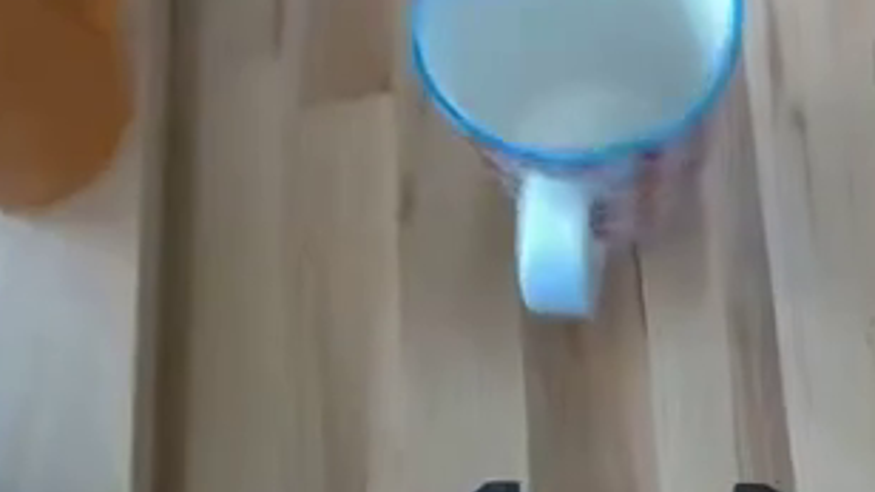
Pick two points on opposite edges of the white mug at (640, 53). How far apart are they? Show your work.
True size ≈ 7.4 cm
Endpoints: (467, 136), (739, 7)
Apparent size = √((739 - 467)² + (136 - 7)²) = 301 px
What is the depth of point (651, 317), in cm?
32.0
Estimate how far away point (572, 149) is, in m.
0.230
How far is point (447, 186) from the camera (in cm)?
33.9
